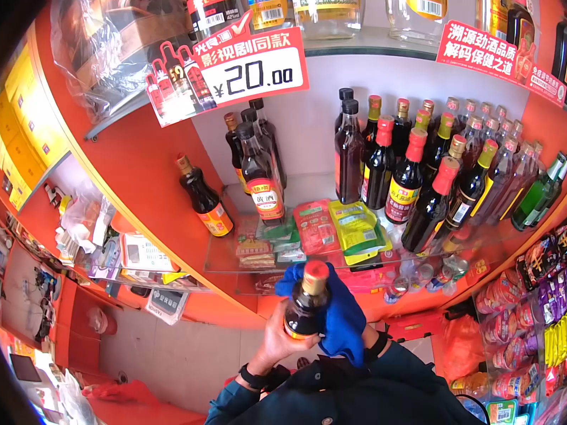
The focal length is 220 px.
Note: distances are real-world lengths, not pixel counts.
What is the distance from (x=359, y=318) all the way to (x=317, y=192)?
0.486 metres

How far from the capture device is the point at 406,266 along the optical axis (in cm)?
65.9

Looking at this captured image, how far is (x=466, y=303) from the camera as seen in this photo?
78.4cm

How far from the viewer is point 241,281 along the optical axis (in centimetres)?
69.7

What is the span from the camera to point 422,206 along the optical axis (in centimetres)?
32.8

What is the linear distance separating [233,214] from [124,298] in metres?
1.029

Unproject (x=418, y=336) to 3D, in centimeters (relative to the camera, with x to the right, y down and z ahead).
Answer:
(71.1, 67.6, 86.3)

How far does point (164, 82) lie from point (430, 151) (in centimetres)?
50.0

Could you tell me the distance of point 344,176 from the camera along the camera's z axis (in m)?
0.471

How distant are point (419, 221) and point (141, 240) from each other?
667 mm

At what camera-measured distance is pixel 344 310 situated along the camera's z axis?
279 mm

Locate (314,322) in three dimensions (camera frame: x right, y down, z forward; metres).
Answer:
(0.044, 0.169, 0.302)

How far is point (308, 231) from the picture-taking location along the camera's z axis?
0.662 m

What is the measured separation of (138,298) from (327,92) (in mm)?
1502

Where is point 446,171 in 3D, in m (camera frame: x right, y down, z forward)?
(0.238, -0.061, 0.249)

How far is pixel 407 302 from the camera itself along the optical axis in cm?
87.0

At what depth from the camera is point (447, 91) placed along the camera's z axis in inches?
14.78

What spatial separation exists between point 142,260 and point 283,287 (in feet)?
1.400
